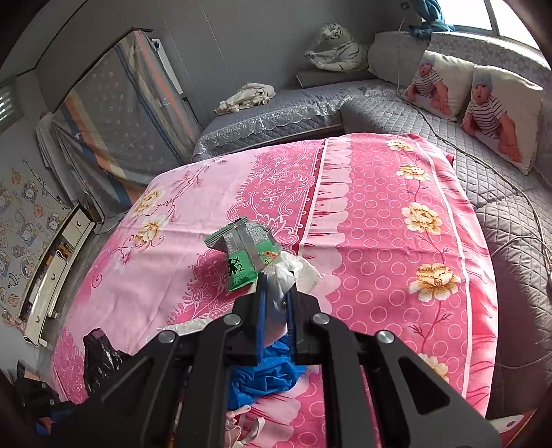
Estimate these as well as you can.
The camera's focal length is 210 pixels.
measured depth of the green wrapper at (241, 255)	0.216 m.
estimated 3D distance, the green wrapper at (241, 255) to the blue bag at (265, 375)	0.122 m.
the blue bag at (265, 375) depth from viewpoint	0.129 m.
